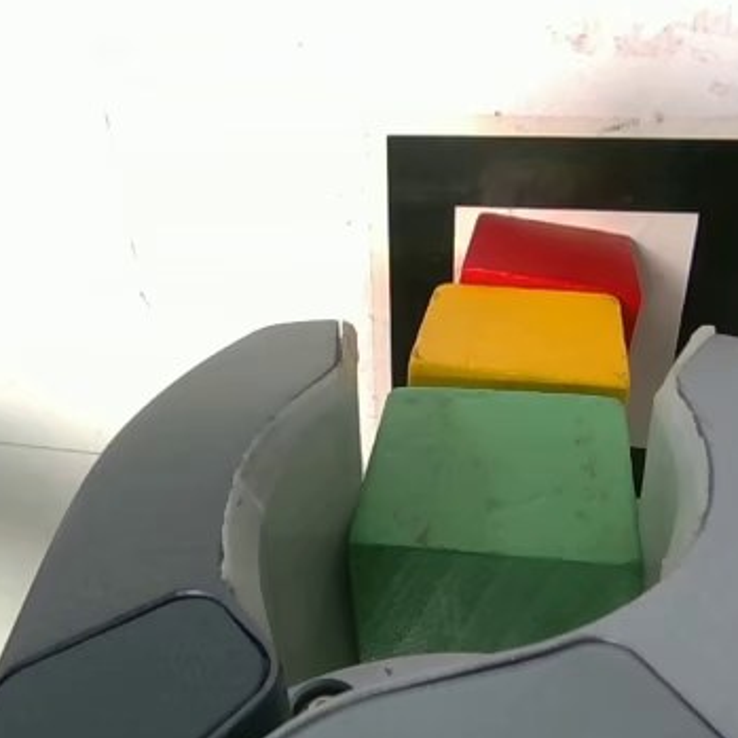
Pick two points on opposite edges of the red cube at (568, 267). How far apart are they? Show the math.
True size ~ 4.4 cm
Edge pixels: (474, 233), (641, 294)
Size in pixels = sqrt((641 - 474)**2 + (294 - 233)**2) = 178 px
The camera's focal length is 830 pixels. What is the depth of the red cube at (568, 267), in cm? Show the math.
Depth = focal length * true size / size in pixels = 830 * 4.4 / 178 = 20.5 cm
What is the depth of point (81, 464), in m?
0.296
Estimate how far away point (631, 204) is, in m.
0.208
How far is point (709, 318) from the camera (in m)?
0.218
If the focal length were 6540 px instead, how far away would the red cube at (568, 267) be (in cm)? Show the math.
Depth = focal length * true size / size in pixels = 6540 * 4.4 / 178 = 161.7 cm
